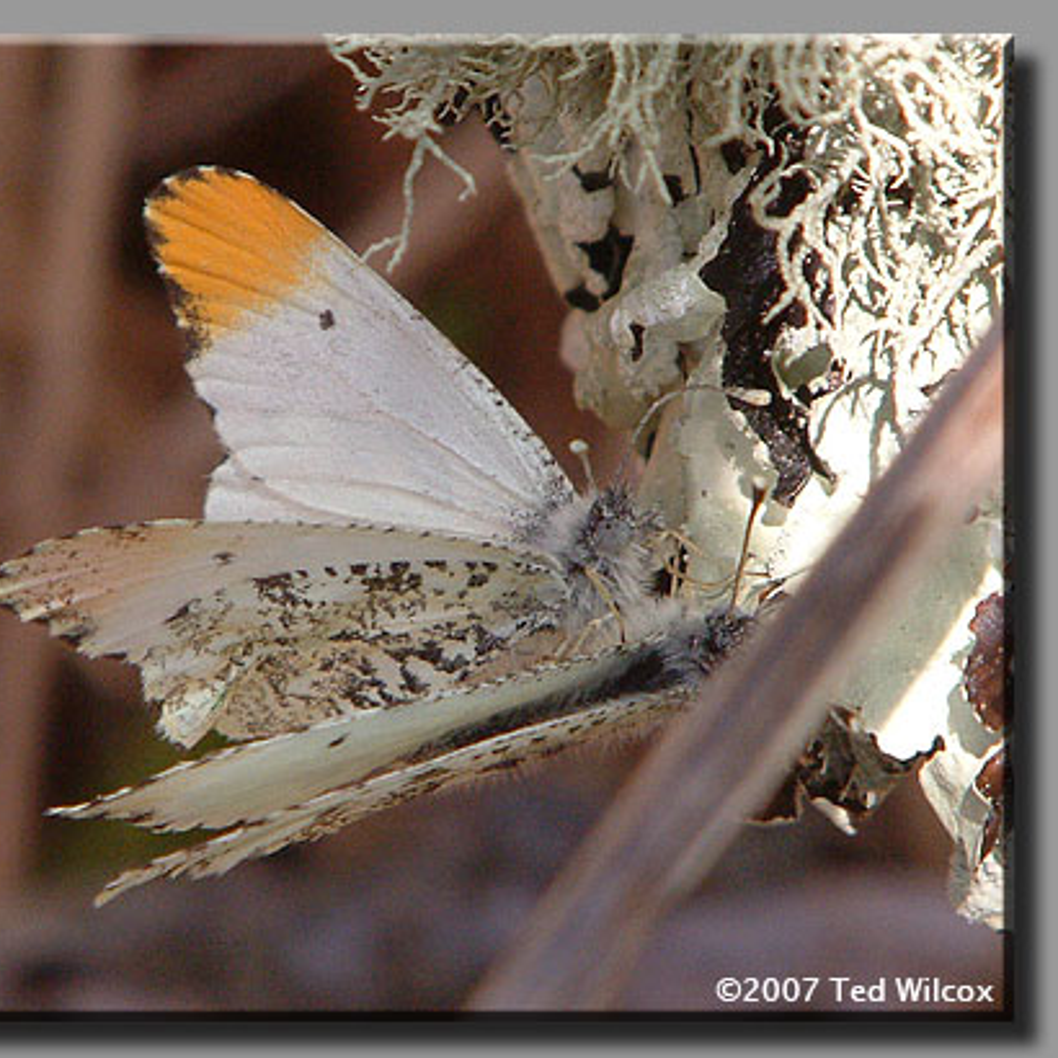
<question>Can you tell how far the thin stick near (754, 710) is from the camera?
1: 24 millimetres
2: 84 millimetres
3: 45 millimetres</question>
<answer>2: 84 millimetres</answer>
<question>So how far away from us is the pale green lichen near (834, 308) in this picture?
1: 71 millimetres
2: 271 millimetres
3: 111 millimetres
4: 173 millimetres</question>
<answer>3: 111 millimetres</answer>
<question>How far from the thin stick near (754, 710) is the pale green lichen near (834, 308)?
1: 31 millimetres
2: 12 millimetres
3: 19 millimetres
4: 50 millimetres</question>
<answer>1: 31 millimetres</answer>
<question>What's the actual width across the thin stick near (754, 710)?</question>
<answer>4 millimetres.</answer>
